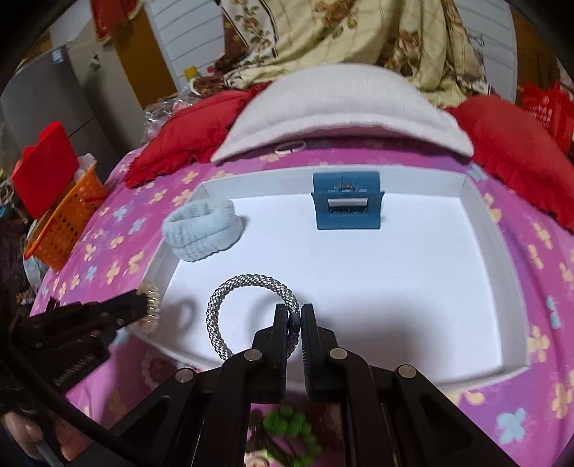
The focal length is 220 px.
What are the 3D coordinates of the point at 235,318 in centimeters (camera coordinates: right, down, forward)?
(-4.6, 5.4, 18.0)

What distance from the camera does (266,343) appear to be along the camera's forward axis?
0.089 meters

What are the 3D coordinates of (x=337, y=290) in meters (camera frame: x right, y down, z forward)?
(0.040, 0.029, 0.177)

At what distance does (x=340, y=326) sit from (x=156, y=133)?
2.972 ft

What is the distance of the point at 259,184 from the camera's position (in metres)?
0.261

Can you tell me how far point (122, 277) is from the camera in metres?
0.254

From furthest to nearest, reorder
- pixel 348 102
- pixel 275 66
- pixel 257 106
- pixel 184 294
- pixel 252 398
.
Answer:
pixel 275 66, pixel 257 106, pixel 348 102, pixel 184 294, pixel 252 398

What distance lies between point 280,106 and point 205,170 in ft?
0.584

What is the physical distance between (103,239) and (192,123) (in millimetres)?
309

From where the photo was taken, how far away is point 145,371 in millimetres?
160

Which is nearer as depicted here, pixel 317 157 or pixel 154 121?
pixel 317 157

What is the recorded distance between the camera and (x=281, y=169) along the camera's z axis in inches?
9.57

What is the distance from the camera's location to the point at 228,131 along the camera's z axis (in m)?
0.357

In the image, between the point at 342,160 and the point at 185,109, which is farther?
the point at 185,109

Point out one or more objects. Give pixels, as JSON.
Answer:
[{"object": "braided ring", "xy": [248, 305]}]

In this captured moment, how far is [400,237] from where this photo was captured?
0.192 metres

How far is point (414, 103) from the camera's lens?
22.9cm

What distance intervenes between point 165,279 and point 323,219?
0.181m
